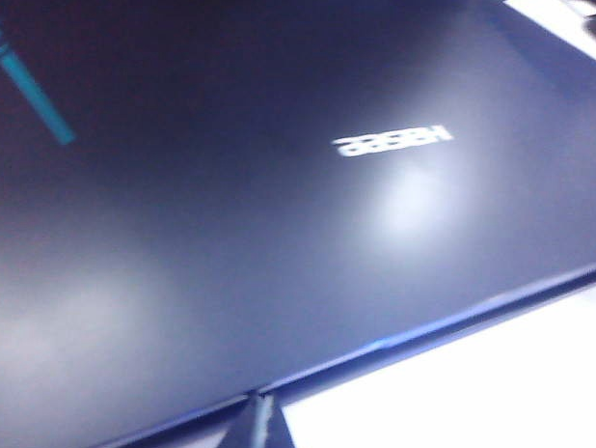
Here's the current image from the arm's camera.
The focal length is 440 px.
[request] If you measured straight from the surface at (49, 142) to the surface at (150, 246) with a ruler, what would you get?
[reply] around 6.5 centimetres
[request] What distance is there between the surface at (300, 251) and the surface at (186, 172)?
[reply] around 5.5 centimetres
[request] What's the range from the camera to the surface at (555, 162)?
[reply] around 20.9 centimetres
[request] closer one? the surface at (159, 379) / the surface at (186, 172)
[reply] the surface at (159, 379)
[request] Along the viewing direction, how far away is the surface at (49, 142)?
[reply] around 17.0 centimetres
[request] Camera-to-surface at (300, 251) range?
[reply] around 15.1 centimetres
